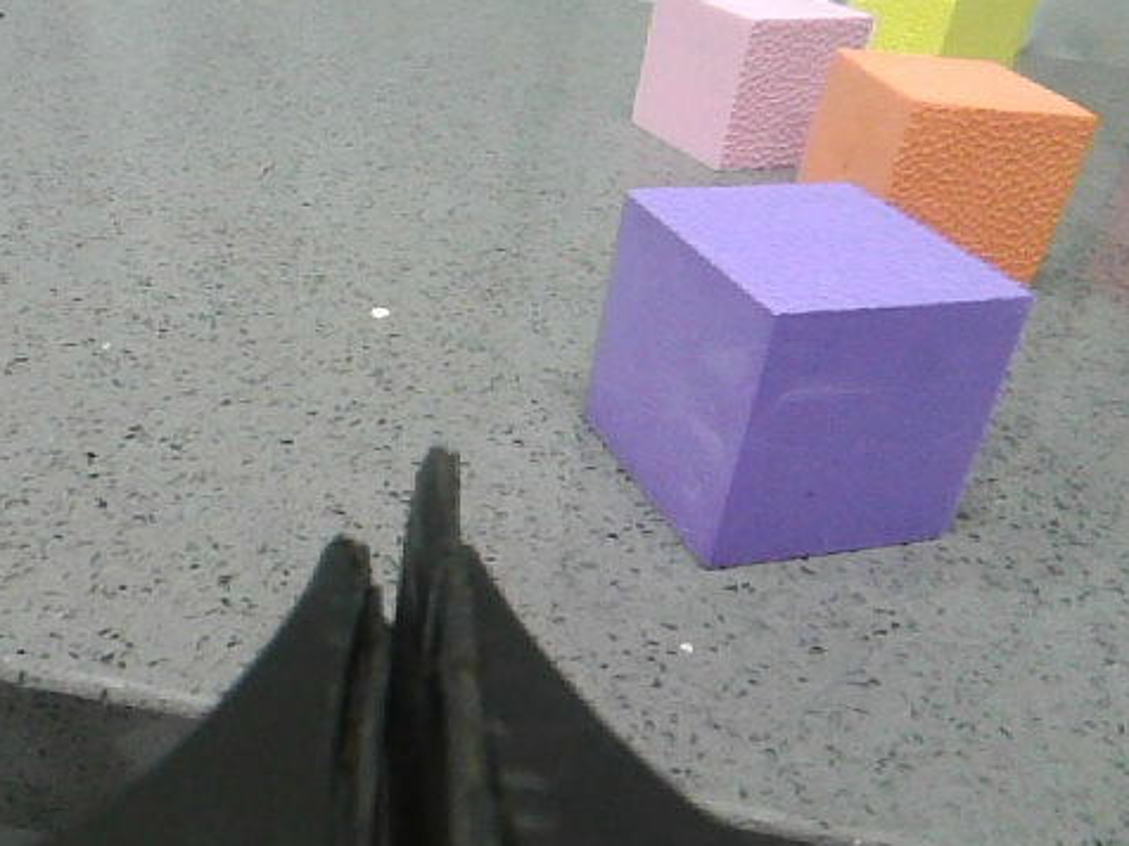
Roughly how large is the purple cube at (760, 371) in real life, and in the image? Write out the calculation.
Actual size ≈ 8.2 cm
Edges: (598, 340), (987, 415)
Size in the image = √((987 - 598)² + (415 - 340)²) = 396 px
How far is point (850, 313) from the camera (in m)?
0.215
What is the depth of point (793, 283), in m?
0.222
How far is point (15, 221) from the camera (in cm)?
35.4
